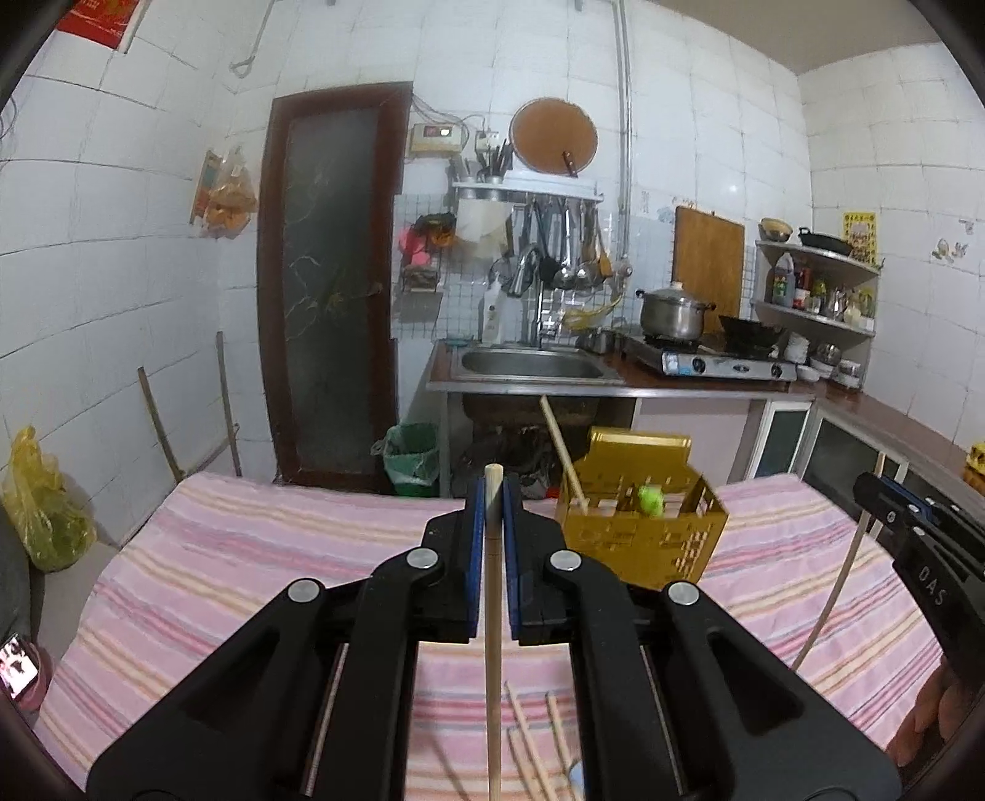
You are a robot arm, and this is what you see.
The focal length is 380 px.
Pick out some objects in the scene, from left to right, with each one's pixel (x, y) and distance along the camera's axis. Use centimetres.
1. green trash bin: [409, 453]; 150.0 cm
2. metal sink: [559, 365]; 128.3 cm
3. stainless steel pot: [603, 342]; 149.3 cm
4. yellow plastic basket: [643, 551]; 29.4 cm
5. green object: [651, 498]; 27.5 cm
6. stainless steel pot: [671, 313]; 120.1 cm
7. wooden cutting board: [708, 254]; 151.2 cm
8. gas stove: [709, 358]; 114.9 cm
9. black wok: [743, 334]; 129.3 cm

